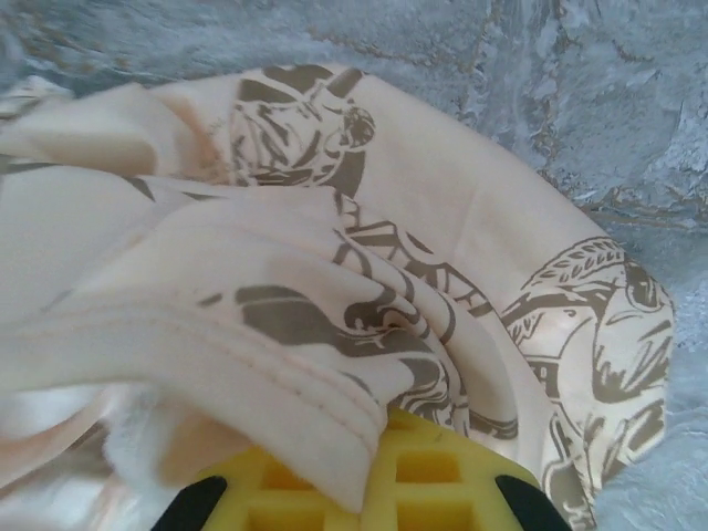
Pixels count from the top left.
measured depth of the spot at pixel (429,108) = 17.1cm
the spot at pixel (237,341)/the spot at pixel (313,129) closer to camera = the spot at pixel (237,341)
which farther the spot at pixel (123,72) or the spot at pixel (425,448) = the spot at pixel (123,72)
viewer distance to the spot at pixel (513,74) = 18.7cm
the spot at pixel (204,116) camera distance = 15.3cm
